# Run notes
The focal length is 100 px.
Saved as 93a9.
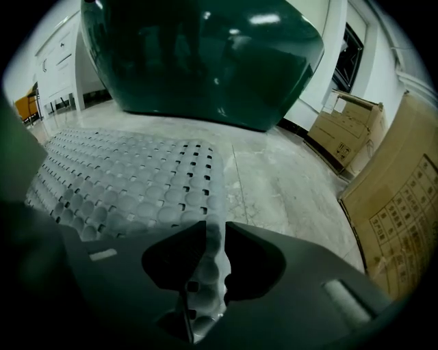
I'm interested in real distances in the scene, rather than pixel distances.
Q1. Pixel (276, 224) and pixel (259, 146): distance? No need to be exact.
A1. 260 mm.

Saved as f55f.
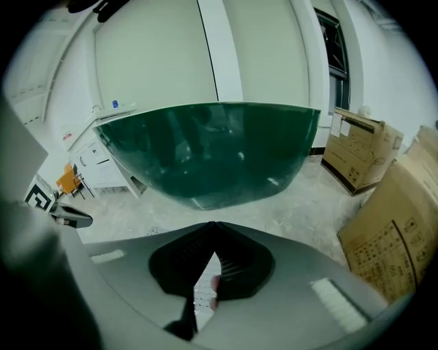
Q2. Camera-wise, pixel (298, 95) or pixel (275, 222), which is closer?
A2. Pixel (275, 222).

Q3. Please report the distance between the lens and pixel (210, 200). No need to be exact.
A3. 531 mm.

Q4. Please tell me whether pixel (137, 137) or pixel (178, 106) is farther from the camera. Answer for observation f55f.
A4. Pixel (137, 137).

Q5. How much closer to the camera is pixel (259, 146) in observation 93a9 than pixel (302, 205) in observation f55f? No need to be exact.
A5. 183 mm.

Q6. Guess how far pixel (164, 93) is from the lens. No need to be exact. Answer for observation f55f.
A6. 836 mm.

